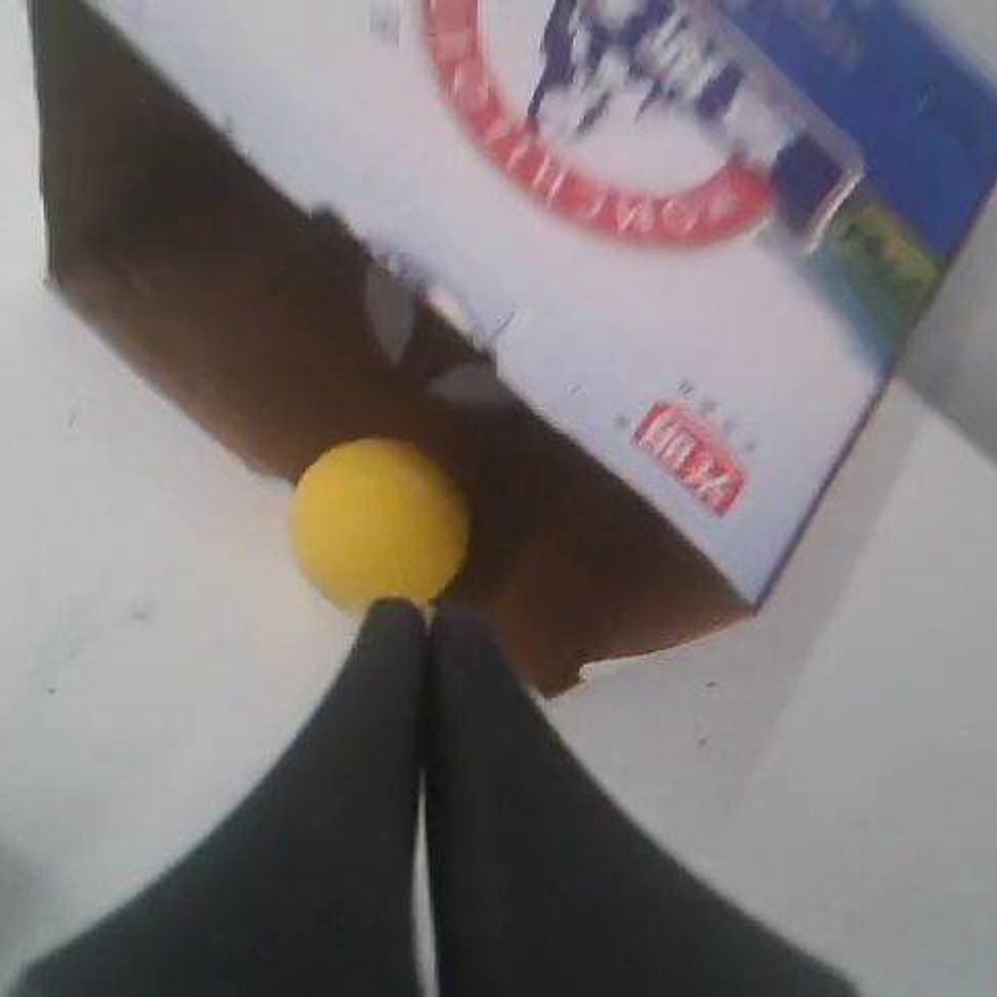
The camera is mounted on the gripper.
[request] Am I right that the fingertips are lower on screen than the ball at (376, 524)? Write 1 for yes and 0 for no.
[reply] 1
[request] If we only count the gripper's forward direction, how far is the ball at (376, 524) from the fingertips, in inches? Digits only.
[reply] 7.4
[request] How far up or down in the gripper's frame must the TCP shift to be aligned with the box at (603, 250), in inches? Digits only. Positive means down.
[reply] -1.1
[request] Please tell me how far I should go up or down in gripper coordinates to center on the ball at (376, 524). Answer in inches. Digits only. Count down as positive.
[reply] 2.3
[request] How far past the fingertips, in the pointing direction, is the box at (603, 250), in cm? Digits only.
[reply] 18.0
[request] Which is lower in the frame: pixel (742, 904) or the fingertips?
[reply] pixel (742, 904)
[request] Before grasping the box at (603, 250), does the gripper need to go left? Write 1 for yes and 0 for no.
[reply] 0
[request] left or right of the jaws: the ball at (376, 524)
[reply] left
